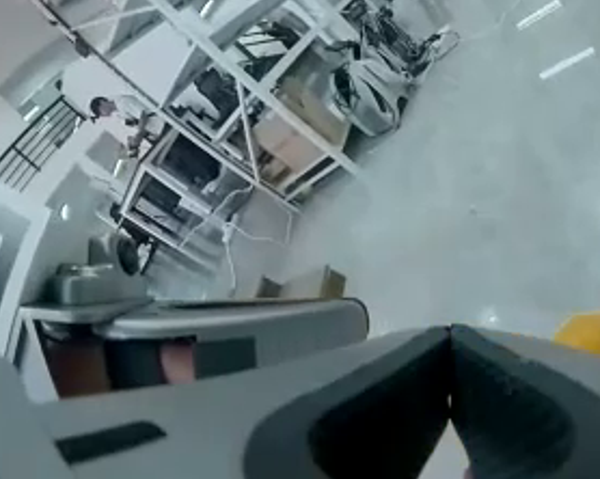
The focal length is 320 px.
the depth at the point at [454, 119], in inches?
47.9in
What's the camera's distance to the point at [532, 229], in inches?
27.2in
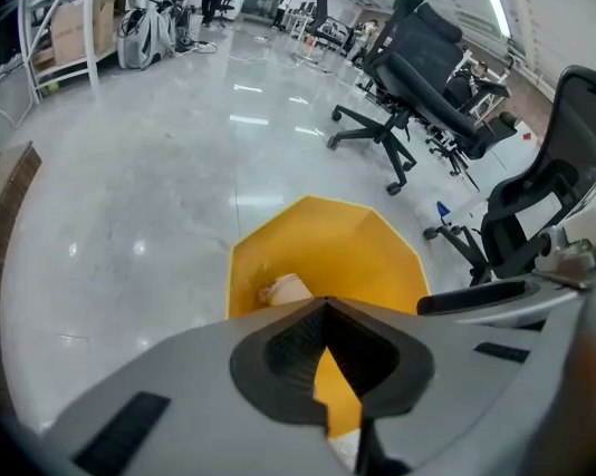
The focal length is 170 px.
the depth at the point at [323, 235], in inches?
9.5in
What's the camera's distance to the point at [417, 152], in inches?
51.0in
